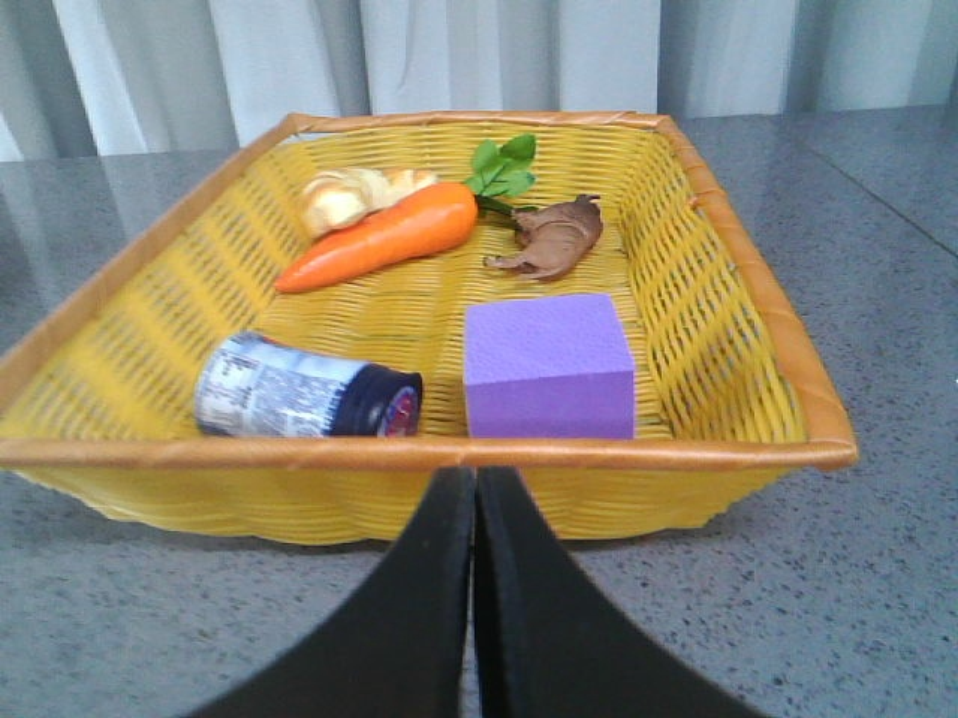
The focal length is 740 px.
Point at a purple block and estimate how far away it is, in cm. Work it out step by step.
Location: (550, 367)
Endpoints: (464, 365), (633, 365)
Apparent size = 633 − 464 = 169 px
True size ≈ 6.0 cm
Depth = focal length × true size ÷ apparent size = 740 × 6.0 ÷ 169 = 26.3 cm
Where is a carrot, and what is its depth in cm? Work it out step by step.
Location: (434, 220)
Endpoints: (289, 267), (475, 205)
Apparent size = √((475 − 289)² + (267 − 205)²) = 196 px
True size ≈ 12.5 cm
Depth = focal length × true size ÷ apparent size = 740 × 12.5 ÷ 196 = 47.2 cm
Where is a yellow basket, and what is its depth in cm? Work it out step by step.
Location: (737, 400)
Endpoints: (33, 331), (800, 323)
Apparent size = √((800 − 33)² + (331 − 323)²) = 767 px
True size ≈ 29.0 cm
Depth = focal length × true size ÷ apparent size = 740 × 29.0 ÷ 767 = 28.0 cm
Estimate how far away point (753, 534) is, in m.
0.287
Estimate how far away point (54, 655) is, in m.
0.258
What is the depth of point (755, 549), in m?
0.282
